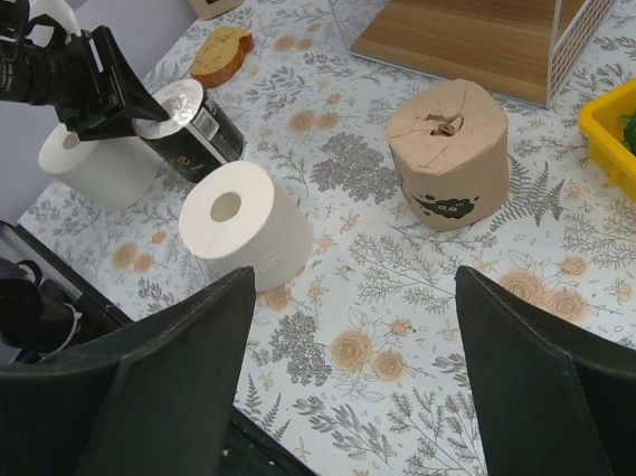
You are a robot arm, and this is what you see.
The arm must reach the white roll located at (239, 220), starting from the tan-wrapped roll located at (448, 132); which direction across the image is that, right or left?
(A) left
(B) right
Answer: A
Tapping the tan-wrapped roll located at (448, 132) on its left side as the camera sees it: will that move the tan-wrapped roll located at (448, 132) away from the white roll located at (239, 220)?
(A) no
(B) yes
Answer: B
